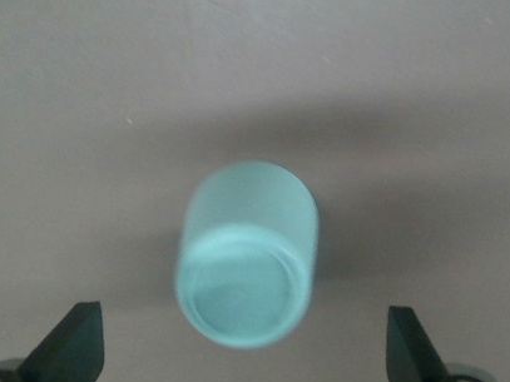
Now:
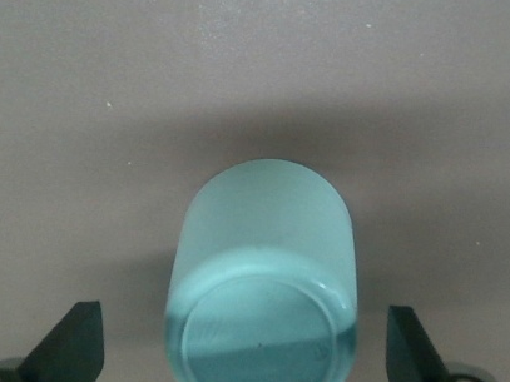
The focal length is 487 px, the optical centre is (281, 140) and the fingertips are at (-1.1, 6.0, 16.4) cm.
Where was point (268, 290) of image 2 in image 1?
[248, 253]
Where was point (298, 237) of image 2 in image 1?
[269, 217]
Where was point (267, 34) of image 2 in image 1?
[249, 66]
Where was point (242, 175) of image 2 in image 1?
[231, 173]
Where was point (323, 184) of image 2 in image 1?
[293, 180]
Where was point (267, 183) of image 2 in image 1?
[249, 178]
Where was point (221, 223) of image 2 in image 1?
[213, 207]
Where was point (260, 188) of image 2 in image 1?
[244, 183]
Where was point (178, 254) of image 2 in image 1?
[184, 229]
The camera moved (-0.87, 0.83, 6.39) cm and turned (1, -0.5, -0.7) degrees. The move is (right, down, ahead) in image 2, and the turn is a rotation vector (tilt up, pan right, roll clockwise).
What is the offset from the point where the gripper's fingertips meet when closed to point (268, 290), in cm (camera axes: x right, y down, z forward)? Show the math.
In image 1: (248, 253)
Lens distortion: small
With the camera's turn undone = (248, 253) rotated by (-1, 0.5, 0.7) degrees = (251, 262)
Shift in y = 262 − 290 = -28 px
Pixels from centre = 262 − 140 = 122 px
Depth = (focal length × move down − pixels from centre × move ahead) / shift = (487 × 0.83 − 122 × 6.39) / (-28) = (404.21 − 779.58) / (-28) = -375.37 / (-28) = 13.4 cm
Right of the camera = (x − centre x) × depth / focal length = (268 − 281) × 13.4 / 487 = -0.4 cm
Down from the camera = (y − centre y) × depth / focal length = (290 − 140) × 13.4 / 487 = 4.1 cm
From the fingertips = (right, down, depth) − fingertips = (-0.4, 4.1, 13.4) − (-1.1, 6.0, 16.4) = (0.7, -1.9, -3.0) cm
Between the fingers? no
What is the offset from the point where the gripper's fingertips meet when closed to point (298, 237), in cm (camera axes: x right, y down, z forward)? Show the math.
In image 1: (269, 217)
Lens distortion: small
With the camera's turn undone = (269, 217) rotated by (-1, 0.5, 0.7) degrees = (272, 226)
Shift in x = 272 − 298 = -26 px
Pixels from centre = 272 − 281 = -9 px
Depth = (focal length × move right − pixels from centre × move ahead) / shift = (487 × (-0.87) − (-9) × 6.39) / (-26) = (-423.69 − (-57.51)) / (-26) = -366.18 / (-26) = 14.1 cm
Right of the camera = (x − centre x) × depth / focal length = (298 − 281) × 14.1 / 487 = 0.5 cm
Down from the camera = (y − centre y) × depth / focal length = (237 − 140) × 14.1 / 487 = 2.8 cm
From the fingertips = (right, down, depth) − fingertips = (0.5, 2.8, 14.1) − (-1.1, 6.0, 16.4) = (1.6, -3.2, -2.3) cm
Between the fingers? no
